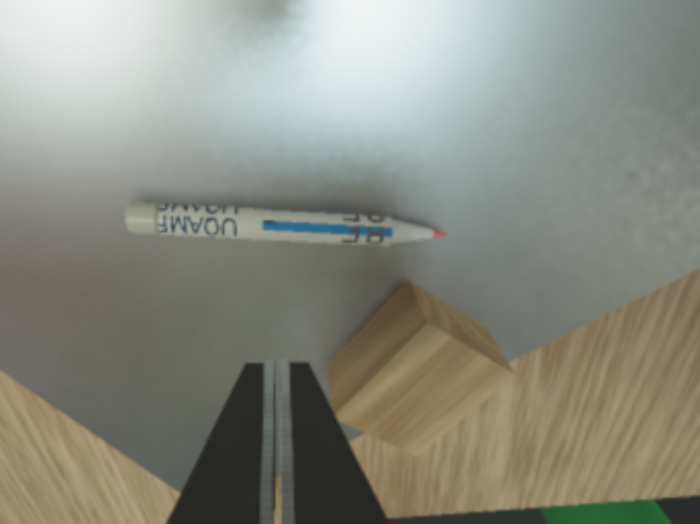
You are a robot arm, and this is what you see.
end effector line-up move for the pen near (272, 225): 0.001 m left, 0.004 m up
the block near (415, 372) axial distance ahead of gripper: 0.045 m
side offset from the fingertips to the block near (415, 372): 0.042 m right
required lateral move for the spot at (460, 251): right
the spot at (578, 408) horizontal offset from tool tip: 0.121 m right
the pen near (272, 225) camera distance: 0.134 m
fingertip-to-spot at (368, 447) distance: 0.131 m
